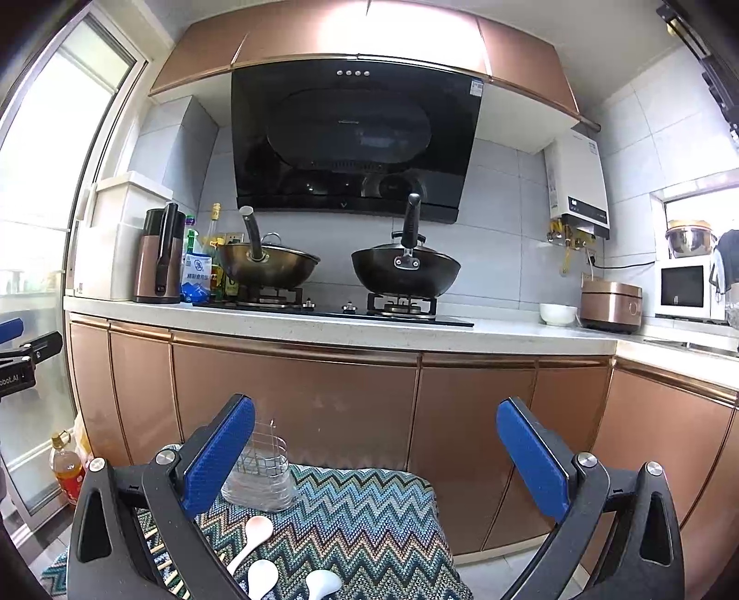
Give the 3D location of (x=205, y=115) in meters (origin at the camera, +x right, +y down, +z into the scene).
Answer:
(-0.752, -0.879, 0.850)

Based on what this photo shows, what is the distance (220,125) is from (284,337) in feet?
3.959

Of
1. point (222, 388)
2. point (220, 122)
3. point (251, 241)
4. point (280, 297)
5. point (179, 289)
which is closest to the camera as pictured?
point (222, 388)

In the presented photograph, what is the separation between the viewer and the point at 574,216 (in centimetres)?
99.1

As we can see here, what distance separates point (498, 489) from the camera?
60.9 cm

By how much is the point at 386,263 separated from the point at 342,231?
0.465 meters

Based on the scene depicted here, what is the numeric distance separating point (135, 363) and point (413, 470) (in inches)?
29.25

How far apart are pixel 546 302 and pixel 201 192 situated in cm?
167.1

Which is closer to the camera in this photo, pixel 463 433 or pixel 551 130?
pixel 463 433

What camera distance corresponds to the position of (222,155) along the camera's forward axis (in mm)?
1030

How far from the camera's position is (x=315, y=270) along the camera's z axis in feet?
3.611

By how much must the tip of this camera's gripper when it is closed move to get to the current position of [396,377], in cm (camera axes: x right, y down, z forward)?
(3.9, 8.9, 43.5)

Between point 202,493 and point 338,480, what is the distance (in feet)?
1.761

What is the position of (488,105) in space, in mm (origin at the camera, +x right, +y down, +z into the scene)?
(435, -806, 817)

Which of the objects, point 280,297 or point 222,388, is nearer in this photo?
point 222,388

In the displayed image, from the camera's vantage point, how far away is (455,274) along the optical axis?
0.770 meters

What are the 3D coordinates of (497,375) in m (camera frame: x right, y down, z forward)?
(0.266, 0.134, 0.578)

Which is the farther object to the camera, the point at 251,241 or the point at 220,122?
the point at 220,122

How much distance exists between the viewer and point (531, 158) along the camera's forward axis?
3.631ft

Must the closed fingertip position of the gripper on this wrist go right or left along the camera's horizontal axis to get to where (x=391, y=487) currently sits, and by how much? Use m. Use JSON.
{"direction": "right", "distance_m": 0.030}

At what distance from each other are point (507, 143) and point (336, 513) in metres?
1.502

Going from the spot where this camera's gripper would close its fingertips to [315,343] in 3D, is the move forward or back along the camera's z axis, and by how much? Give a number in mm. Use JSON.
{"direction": "forward", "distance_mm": 417}

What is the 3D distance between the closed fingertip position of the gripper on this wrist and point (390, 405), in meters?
0.466

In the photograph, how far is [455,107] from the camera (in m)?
0.743

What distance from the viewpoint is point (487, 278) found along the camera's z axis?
1.139 m

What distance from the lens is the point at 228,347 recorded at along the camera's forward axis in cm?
53.9

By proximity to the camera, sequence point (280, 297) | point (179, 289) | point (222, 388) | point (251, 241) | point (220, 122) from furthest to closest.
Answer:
1. point (220, 122)
2. point (280, 297)
3. point (179, 289)
4. point (251, 241)
5. point (222, 388)
